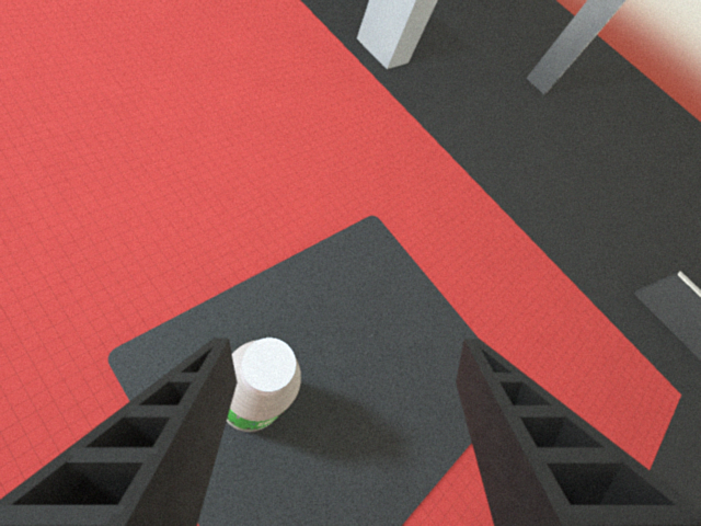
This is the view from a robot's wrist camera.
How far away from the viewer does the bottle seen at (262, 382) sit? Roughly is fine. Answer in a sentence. The distance between the lens and the bottle seen at (262, 382) is 208mm.
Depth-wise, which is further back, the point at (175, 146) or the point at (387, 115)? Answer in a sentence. When the point at (175, 146) and the point at (387, 115) are compared by camera distance, the farther is the point at (387, 115).
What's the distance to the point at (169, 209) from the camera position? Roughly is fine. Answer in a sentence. The distance between the lens and the point at (169, 209) is 371mm.
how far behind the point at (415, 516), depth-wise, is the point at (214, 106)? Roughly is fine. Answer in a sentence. From the camera, the point at (214, 106) is more distant than the point at (415, 516) by 144mm.
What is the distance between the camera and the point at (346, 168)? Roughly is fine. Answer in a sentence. Looking through the camera, the point at (346, 168) is about 471mm away.
